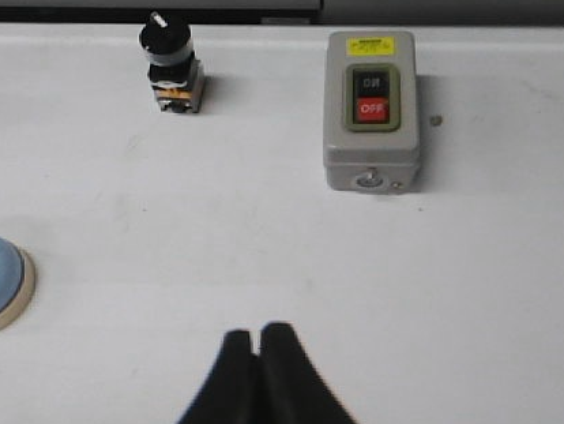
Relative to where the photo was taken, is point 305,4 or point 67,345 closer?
point 67,345

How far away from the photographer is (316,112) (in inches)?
18.89

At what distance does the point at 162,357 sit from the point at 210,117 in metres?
0.178

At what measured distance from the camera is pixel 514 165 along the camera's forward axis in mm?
447

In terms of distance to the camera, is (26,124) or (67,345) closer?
(67,345)

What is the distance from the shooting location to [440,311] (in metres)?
0.398

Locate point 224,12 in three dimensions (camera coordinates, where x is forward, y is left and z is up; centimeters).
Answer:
(53.2, 4.6, 15.9)

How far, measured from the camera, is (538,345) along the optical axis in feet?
1.263

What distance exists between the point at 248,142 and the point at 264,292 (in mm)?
115

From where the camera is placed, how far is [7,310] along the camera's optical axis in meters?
0.401

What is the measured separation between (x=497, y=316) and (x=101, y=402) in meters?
0.232

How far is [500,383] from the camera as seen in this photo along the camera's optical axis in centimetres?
37.5

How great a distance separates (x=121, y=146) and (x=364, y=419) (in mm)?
248

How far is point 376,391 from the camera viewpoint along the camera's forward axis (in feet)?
1.234

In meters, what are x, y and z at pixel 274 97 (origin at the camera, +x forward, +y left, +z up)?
(0.489, 0.006, 0.084)

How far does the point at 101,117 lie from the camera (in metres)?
0.489

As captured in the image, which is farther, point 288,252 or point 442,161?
point 442,161
